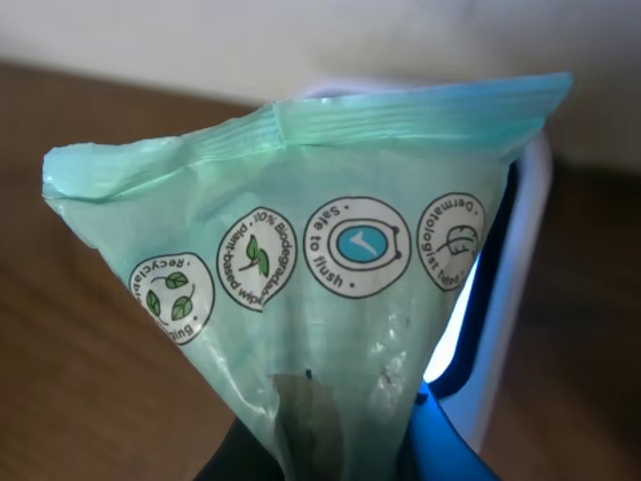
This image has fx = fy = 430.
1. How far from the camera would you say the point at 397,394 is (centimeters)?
The depth is 6.3 centimeters.
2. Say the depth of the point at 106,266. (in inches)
Around 9.3 inches.
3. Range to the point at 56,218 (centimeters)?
The camera is 25.3 centimeters from the point at 56,218.
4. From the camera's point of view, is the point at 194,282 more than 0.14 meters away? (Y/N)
N.
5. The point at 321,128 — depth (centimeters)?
The point at 321,128 sits about 7.8 centimeters away.
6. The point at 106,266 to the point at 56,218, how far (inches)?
roughly 2.0 inches
